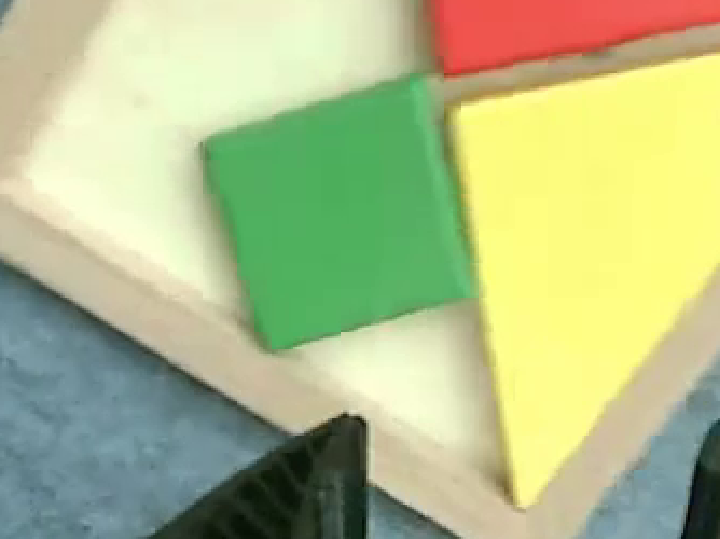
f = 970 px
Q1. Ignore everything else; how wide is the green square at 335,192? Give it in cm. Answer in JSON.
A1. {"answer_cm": 3.5}

